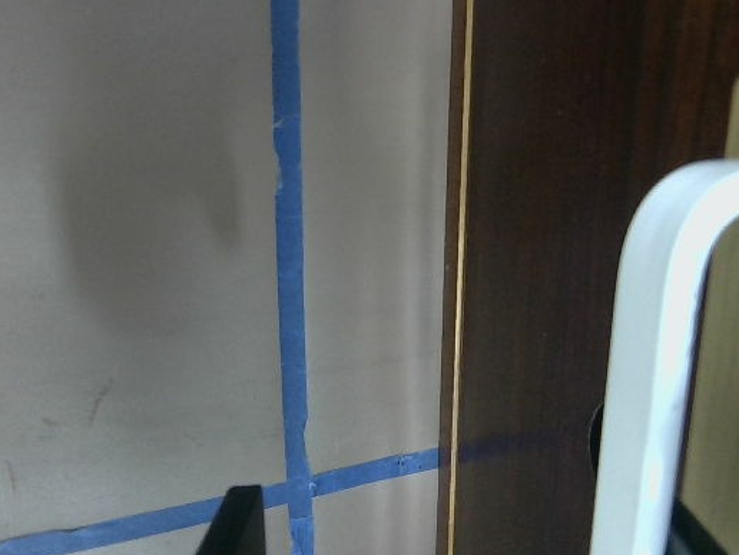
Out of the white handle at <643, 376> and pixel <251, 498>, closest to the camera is the white handle at <643, 376>.
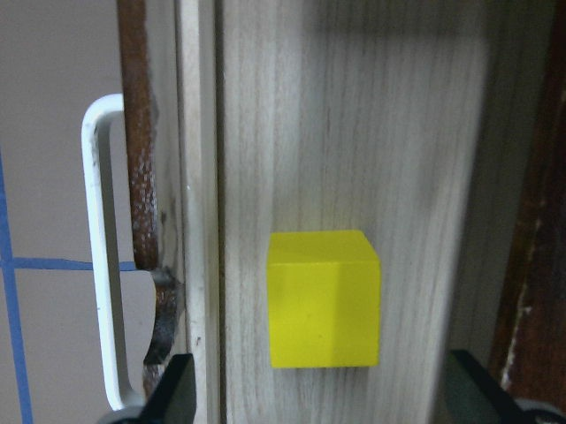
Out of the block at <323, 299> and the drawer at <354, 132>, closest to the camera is the block.
